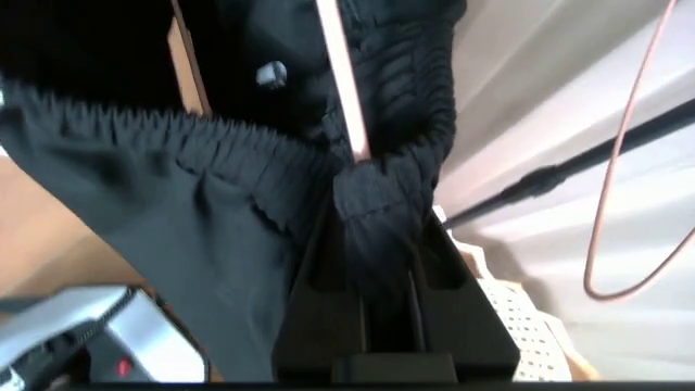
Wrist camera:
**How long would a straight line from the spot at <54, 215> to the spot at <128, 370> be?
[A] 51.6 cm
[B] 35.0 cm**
[A]

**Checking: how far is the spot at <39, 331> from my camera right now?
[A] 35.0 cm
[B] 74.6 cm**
[B]

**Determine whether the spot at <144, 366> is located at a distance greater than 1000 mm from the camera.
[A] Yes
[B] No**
[B]

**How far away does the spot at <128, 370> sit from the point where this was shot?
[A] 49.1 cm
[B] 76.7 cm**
[B]

